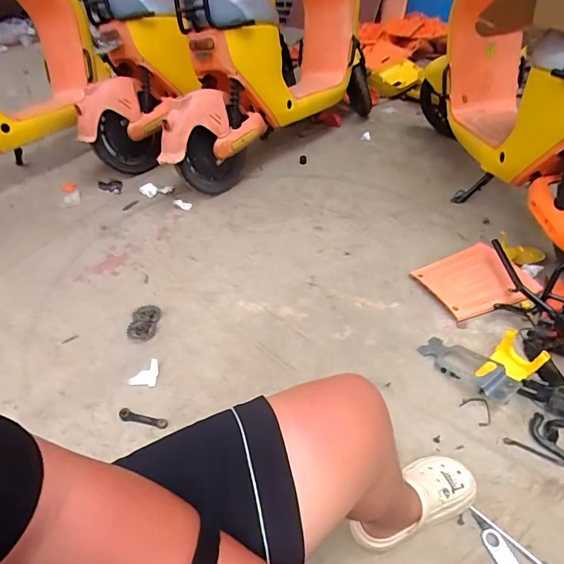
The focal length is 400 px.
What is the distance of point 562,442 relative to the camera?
91.7cm

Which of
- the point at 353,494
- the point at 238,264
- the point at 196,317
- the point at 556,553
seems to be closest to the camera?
the point at 353,494

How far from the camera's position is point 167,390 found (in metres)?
1.061

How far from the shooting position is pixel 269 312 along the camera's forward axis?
4.026 ft

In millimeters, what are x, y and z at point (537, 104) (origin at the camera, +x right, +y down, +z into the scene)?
(796, -553, 1240)

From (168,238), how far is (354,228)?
727 millimetres

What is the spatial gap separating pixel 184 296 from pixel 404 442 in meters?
0.779

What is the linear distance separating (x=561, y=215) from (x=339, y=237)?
0.698 meters

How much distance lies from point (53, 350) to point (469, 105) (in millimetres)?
1866

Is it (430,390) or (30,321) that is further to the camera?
(30,321)

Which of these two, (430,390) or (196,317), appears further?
(196,317)

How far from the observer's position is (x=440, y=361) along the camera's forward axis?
3.611 feet

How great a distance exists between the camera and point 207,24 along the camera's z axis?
4.302 feet

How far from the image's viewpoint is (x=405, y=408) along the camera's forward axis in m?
1.007

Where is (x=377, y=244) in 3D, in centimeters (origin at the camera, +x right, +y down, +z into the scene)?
(35.9, -14.2, 149.7)

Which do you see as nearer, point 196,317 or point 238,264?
point 196,317

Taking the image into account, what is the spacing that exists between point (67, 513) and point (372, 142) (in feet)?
6.911

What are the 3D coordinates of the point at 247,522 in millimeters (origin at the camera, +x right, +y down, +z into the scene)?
(-38, 262, 433)

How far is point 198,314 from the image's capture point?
124.9cm

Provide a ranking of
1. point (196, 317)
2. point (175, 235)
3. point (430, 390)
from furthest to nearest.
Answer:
point (175, 235) > point (196, 317) > point (430, 390)

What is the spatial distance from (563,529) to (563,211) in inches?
33.72

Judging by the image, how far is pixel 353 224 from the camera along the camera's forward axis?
157.9cm

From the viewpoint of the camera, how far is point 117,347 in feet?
3.806
